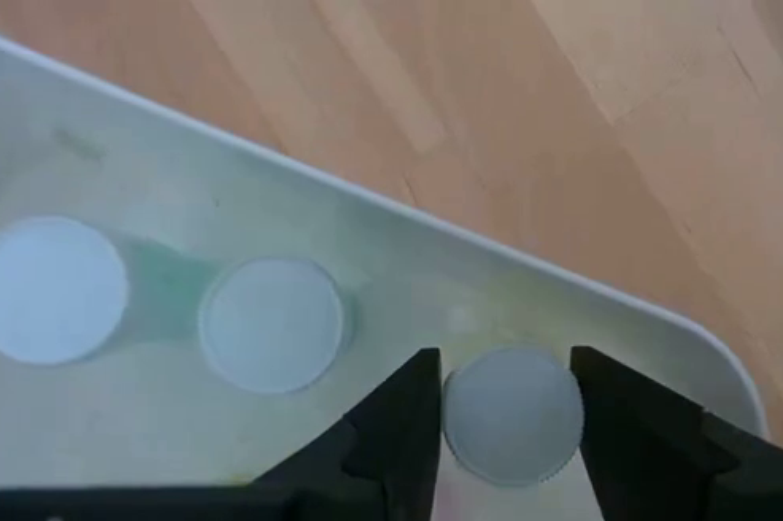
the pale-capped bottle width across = 25 millimetres.
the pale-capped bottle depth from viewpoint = 93 millimetres.
